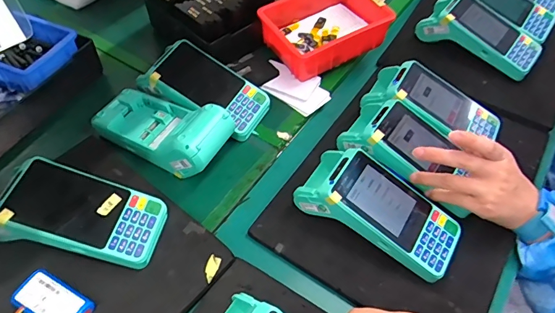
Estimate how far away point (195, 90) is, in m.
0.51
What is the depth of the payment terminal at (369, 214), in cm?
44.4
